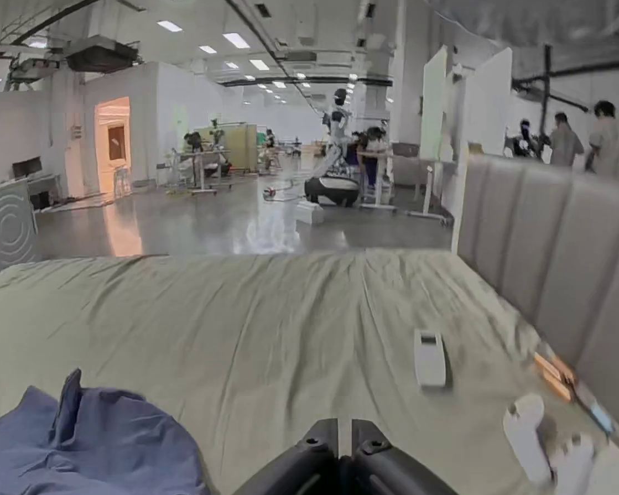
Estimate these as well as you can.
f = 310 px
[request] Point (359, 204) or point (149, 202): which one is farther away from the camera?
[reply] point (149, 202)
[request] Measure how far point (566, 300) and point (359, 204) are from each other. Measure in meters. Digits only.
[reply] 3.7
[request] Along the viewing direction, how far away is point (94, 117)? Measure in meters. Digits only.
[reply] 6.0
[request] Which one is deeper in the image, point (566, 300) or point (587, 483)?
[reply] point (566, 300)
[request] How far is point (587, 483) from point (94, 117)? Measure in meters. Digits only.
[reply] 8.6
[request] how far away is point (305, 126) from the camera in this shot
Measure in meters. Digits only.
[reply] 7.0
